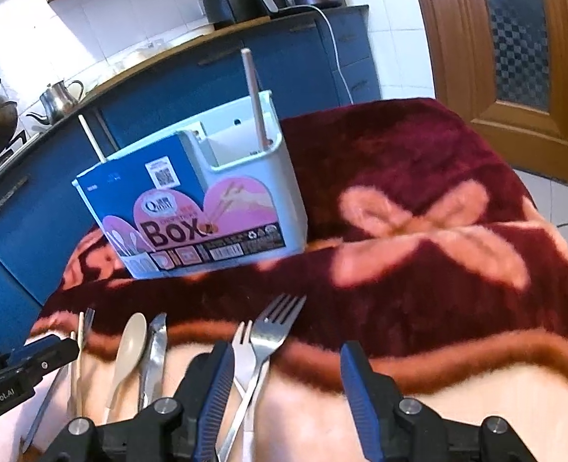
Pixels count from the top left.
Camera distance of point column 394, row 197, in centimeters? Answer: 26.2
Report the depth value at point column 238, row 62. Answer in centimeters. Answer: 78.9
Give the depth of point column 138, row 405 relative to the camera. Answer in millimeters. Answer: 161
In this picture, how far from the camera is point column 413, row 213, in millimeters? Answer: 250
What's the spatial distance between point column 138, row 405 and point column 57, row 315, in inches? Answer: 8.5
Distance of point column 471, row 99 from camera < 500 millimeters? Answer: no
